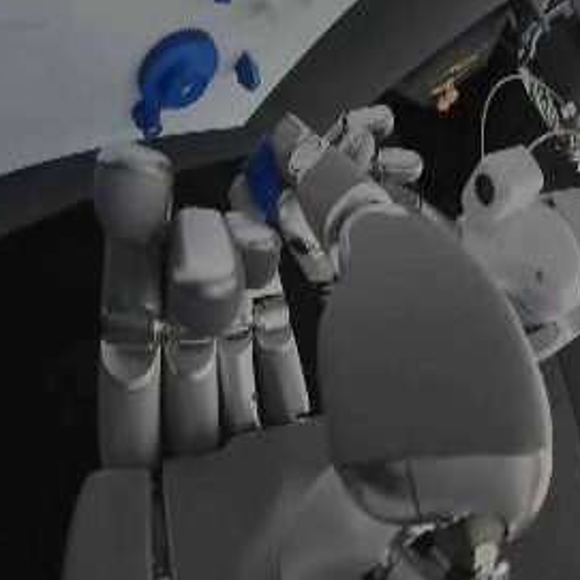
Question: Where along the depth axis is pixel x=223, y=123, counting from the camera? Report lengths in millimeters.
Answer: 301 mm.

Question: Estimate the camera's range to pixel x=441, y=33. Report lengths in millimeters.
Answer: 400 mm.

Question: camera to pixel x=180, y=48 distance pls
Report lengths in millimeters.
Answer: 149 mm.

